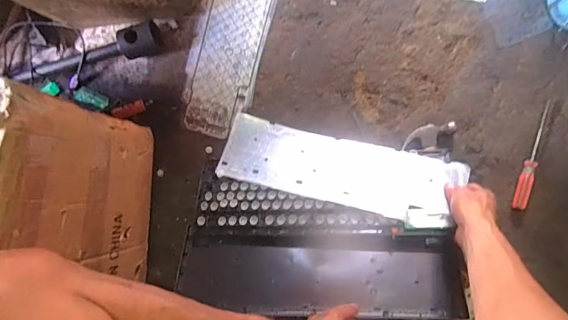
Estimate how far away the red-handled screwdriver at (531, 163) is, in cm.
68.2
